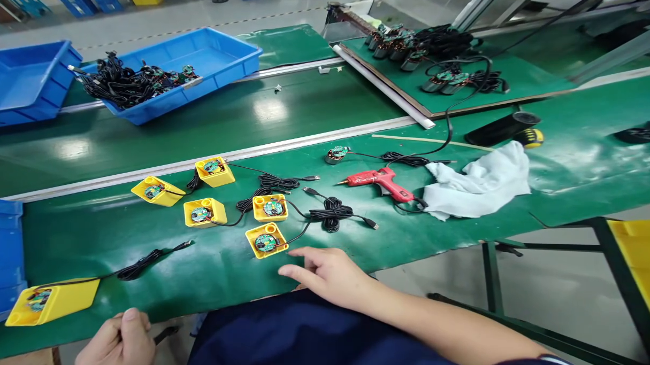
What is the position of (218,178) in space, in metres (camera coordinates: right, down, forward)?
(-0.223, -0.011, 0.314)

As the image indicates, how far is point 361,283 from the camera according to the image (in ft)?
0.82

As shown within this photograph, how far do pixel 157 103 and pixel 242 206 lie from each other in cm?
50.3

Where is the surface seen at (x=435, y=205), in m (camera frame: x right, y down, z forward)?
(0.206, 0.064, 0.436)

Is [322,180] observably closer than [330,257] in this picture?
No

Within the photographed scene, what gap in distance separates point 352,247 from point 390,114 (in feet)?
1.86

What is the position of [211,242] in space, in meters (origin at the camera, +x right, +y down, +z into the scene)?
(-0.230, 0.170, 0.298)

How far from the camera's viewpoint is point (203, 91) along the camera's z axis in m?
0.47

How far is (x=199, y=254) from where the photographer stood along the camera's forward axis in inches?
10.96

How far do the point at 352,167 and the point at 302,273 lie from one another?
33.3cm

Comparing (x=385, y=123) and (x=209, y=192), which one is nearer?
(x=209, y=192)

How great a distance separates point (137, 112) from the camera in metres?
0.35

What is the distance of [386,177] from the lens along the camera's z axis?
0.45 m

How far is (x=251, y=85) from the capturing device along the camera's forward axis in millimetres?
570

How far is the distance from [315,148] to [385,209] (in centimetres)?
25.3

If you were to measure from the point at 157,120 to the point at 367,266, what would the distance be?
0.80 meters

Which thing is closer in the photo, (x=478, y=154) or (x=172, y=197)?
(x=172, y=197)

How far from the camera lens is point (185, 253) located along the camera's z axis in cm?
27.3

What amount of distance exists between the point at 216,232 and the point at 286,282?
0.19 meters

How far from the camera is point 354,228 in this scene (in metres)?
0.39

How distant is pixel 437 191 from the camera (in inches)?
17.73
